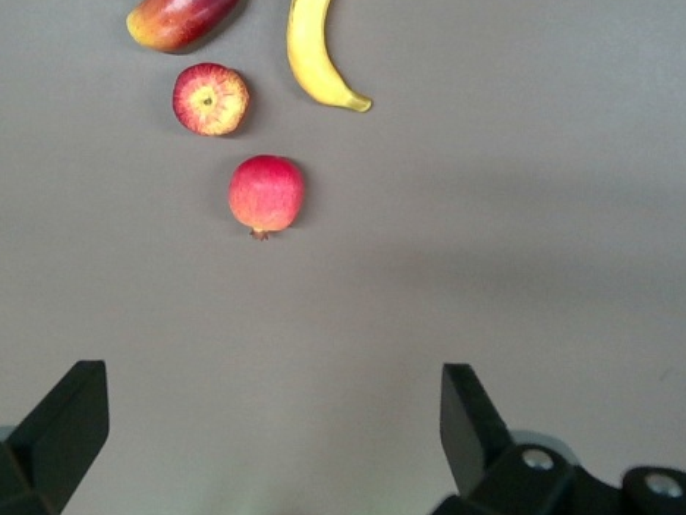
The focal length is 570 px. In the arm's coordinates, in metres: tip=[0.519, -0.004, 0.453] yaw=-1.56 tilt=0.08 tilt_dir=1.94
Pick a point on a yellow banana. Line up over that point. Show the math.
Yellow banana: at (312, 68)
Spot straight below the gripper: (331, 185)
Gap right in the picture ≈ -0.015 m
Gap up in the picture ≈ 0.123 m
Picture right, in the arm's axes = (cos(yaw), sin(yaw)) = (cos(-1.56), sin(-1.56)) = (0.011, -1.000)
Picture up, in the arm's axes = (-sin(yaw), cos(yaw)) = (1.000, 0.011)
Move = gap right × picture right + gap up × picture up = -0.015 × (0.011, -1.000) + 0.123 × (1.000, 0.011) = (0.123, 0.016) m
Target = tip + move = (0.519, -0.004) + (0.123, 0.016) = (0.642, 0.012) m
Length of the move = √(0.123² + 0.016²) = 0.124 m
Lined up to begin with (within 0.02 m)? 0.124 ≥ 0.02, so no
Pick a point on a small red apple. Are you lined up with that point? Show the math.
Small red apple: at (211, 97)
Spot straight below the gripper: (331, 185)
Gap right in the picture ≈ -0.112 m
Gap up in the picture ≈ 0.096 m
Picture right, in the arm's axes = (cos(yaw), sin(yaw)) = (cos(-1.56), sin(-1.56)) = (0.011, -1.000)
Picture up, in the arm's axes = (-sin(yaw), cos(yaw)) = (1.000, 0.011)
Move = gap right × picture right + gap up × picture up = -0.112 × (0.011, -1.000) + 0.096 × (1.000, 0.011) = (0.095, 0.113) m
Target = tip + move = (0.519, -0.004) + (0.095, 0.113) = (0.614, 0.109) m
Length of the move = √(0.095² + 0.113²) = 0.148 m
Lined up (within 0.02 m)? 0.148 ≥ 0.02, so no
